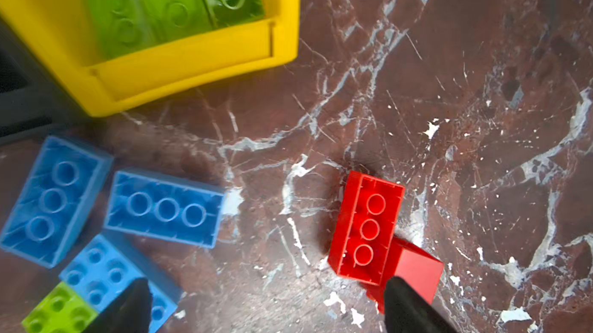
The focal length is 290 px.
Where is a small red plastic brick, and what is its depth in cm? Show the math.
Pixel: (370, 206)
Endpoints: (337, 221), (393, 235)
Span in pixels = √((393 − 337)² + (235 − 221)²) = 58 px
Actual span ≈ 3.7 cm
Depth = focal length × actual span ÷ span in pixels = 290 × 3.7 ÷ 58 = 18.5 cm
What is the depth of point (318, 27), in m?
0.204
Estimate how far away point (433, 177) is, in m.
0.218
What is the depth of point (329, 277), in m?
0.208
